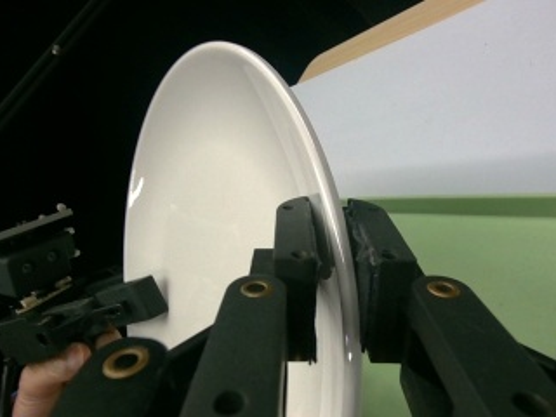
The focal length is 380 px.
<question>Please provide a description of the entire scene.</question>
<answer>A white dish is held on edge by the black jaws of the gripper in the foreground, while another black gripper and part of a human hand appear at the lower left. To the right are a pale, flat surface with a wood-coloured edge and a light green surface. The upper left of the background is very dark.</answer>
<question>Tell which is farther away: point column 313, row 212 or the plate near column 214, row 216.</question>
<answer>The more distant is the plate near column 214, row 216.</answer>
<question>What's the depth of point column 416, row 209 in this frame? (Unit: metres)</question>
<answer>Looks like 0.25 m.</answer>
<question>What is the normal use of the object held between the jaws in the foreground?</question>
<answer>It is normally used for serving or holding food.</answer>
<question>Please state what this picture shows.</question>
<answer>The picture shows a black robotic gripper grasping the rim of a glossy white dish, with a second black gripper visible at the left.</answer>
